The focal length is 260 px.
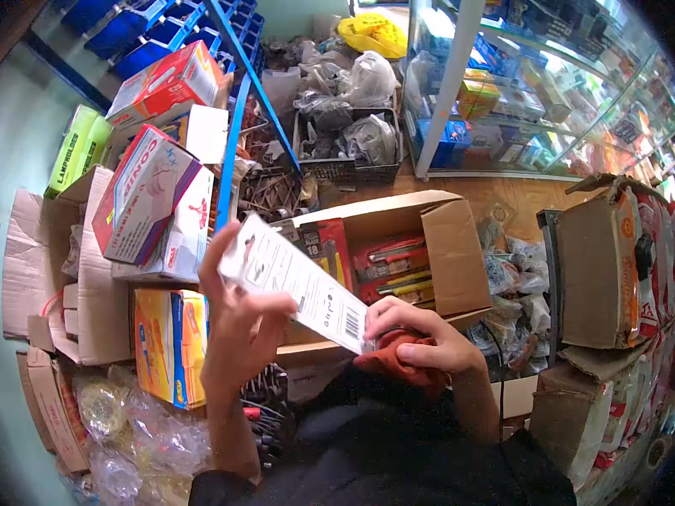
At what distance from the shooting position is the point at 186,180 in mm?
285

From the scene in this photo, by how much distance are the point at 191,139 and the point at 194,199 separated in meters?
0.14

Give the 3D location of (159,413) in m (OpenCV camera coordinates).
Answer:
(-0.288, 0.265, 0.287)

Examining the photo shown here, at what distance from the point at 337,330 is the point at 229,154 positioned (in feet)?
1.22

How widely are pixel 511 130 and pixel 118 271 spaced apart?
129.4 centimetres

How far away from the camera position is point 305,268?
0.24m

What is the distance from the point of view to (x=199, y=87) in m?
0.39

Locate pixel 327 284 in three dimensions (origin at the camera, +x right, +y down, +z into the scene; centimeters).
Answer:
(-1.0, 3.2, 25.8)

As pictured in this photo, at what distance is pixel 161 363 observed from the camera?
0.30 meters

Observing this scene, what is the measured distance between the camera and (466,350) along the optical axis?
0.25m

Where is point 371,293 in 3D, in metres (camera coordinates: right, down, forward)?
(0.064, 0.075, 0.477)

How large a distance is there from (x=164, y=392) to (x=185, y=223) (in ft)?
0.87

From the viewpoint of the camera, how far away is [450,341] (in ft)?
0.81

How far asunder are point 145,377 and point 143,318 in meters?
0.10

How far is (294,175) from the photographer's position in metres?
1.00

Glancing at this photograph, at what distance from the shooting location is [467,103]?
599 millimetres

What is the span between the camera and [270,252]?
0.705ft
